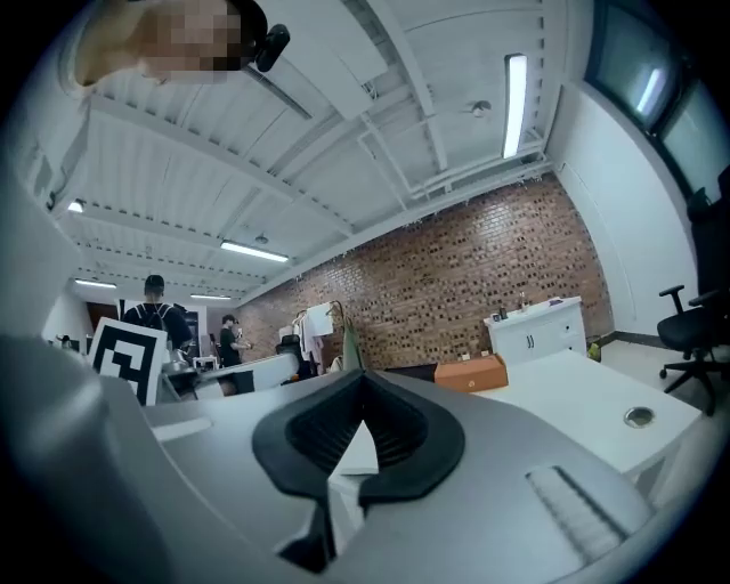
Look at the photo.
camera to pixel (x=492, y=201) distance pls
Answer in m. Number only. 1.92
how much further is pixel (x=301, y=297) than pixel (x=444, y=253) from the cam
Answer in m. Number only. 1.38
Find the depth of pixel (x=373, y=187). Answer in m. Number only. 2.24
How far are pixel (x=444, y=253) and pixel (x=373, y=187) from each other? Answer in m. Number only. 1.35
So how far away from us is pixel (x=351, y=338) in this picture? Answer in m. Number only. 2.36
